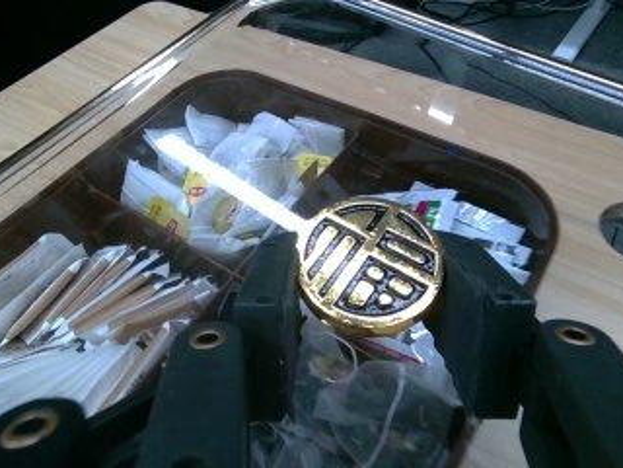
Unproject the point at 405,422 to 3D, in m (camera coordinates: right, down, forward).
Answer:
(0.037, 0.073, 0.163)

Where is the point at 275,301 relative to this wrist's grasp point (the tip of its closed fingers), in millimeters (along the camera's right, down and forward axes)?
(-19, 5, -39)

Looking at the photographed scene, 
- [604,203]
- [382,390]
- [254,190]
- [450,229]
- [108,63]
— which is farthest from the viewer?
[108,63]

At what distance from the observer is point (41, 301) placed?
0.230 metres

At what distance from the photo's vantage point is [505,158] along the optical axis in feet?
1.016

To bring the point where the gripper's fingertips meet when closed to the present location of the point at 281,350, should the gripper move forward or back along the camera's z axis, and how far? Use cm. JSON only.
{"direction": "back", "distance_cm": 3.9}

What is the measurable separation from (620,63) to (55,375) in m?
1.744

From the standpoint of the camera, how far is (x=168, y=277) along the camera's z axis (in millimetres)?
229

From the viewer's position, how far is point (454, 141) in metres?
0.326

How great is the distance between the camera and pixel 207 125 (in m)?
0.297

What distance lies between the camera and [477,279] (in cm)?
7.7

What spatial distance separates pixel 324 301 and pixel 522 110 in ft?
1.061

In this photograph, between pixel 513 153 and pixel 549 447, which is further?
pixel 513 153

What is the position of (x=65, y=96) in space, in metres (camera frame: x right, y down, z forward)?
(-0.235, -0.132, 0.412)

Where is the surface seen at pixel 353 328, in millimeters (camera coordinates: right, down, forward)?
(9, 19, 85)

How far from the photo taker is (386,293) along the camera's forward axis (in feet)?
0.289

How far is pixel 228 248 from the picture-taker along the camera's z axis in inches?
9.09

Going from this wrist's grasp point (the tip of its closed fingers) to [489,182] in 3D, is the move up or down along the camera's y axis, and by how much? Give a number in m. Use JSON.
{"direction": "up", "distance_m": 0.035}

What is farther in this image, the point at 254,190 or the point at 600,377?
the point at 254,190

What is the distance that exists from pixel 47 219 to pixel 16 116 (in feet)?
0.719

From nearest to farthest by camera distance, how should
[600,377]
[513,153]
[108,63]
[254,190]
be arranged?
1. [600,377]
2. [254,190]
3. [513,153]
4. [108,63]

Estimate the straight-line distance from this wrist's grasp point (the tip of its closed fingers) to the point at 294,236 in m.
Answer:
0.021

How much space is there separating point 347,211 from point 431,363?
0.113 m

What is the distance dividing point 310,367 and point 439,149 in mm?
143

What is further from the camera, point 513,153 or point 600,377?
point 513,153

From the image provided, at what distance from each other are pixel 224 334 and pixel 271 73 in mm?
372

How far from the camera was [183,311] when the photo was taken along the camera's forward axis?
20.3cm
